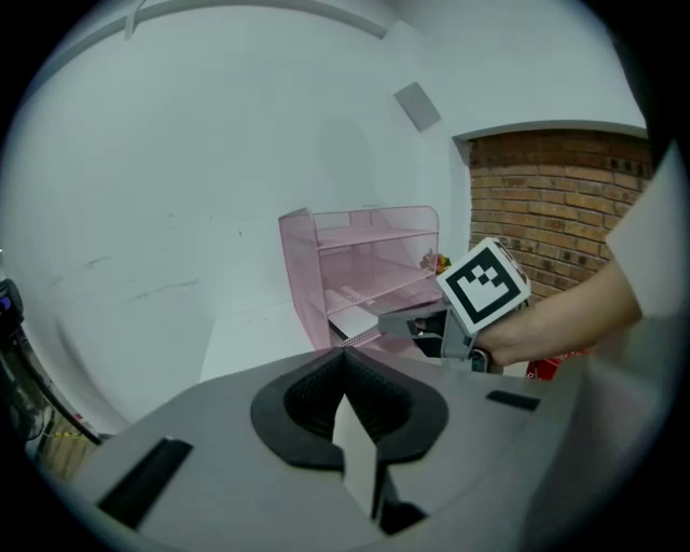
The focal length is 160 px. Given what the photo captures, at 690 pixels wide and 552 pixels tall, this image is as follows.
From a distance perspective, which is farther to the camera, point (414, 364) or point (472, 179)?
point (472, 179)

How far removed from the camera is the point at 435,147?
0.59 metres

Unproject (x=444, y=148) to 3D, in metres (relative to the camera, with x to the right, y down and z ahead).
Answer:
(0.466, -0.572, 0.558)

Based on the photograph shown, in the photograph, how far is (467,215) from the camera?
2.295ft

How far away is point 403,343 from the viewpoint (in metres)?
0.33

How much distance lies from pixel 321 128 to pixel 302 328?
635mm

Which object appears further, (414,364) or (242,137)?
(242,137)

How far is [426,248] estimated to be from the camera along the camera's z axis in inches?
11.76

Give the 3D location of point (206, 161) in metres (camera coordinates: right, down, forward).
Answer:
(-0.379, -0.315, 0.319)

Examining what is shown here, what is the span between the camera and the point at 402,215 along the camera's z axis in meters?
0.33

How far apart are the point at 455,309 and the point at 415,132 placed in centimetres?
91.1

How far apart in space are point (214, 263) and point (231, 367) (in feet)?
0.98

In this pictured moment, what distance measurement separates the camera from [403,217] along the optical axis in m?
0.33

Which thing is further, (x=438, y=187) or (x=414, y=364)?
(x=438, y=187)

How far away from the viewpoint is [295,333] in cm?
39.2

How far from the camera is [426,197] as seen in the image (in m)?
0.71

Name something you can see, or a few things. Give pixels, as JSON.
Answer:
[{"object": "organizer", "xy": [368, 268]}]

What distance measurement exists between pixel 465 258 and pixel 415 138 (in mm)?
846
